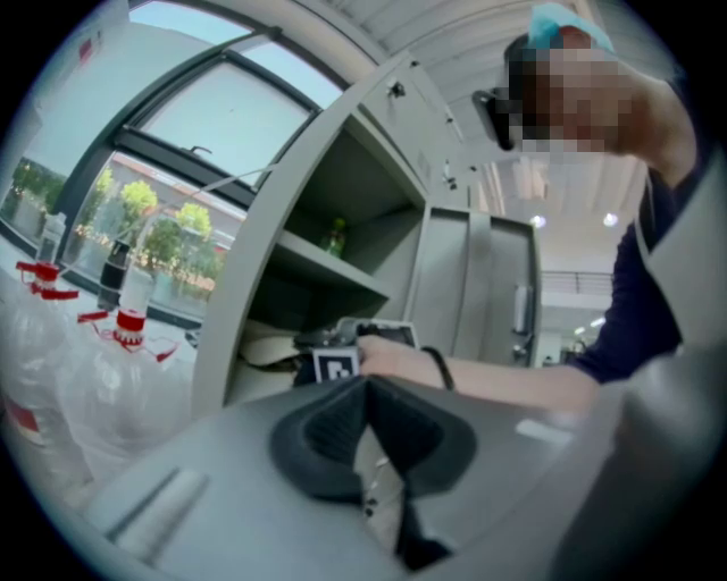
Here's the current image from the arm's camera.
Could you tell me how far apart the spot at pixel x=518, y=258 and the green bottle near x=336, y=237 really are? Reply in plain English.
They're about 43.0 cm apart.
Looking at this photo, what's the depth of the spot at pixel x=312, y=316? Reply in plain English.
Looks like 54.7 cm.
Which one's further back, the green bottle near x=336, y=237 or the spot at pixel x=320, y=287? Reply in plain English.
The spot at pixel x=320, y=287, by depth.
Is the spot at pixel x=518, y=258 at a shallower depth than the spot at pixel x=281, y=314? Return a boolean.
True
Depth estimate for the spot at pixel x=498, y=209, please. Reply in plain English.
Maybe 381.5 cm.
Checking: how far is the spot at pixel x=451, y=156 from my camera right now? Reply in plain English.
50.3 cm from the camera.
